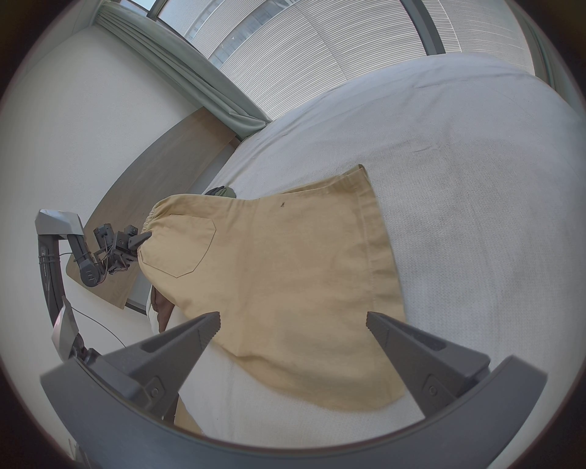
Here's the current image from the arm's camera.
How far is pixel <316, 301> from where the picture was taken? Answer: 5.9 inches
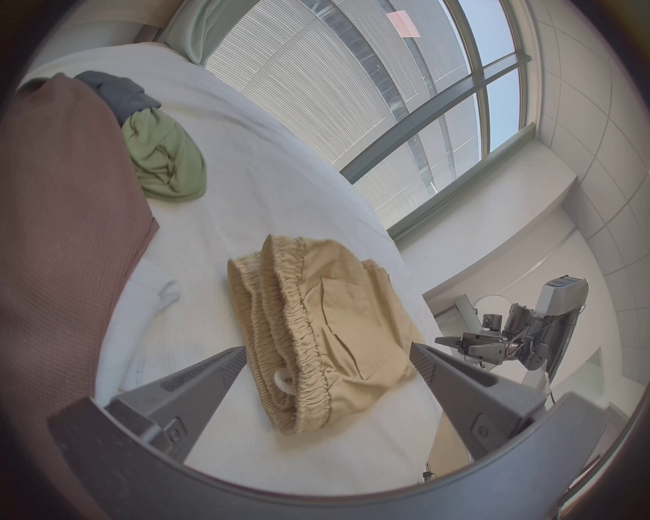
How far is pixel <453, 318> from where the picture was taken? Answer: 79.9 inches
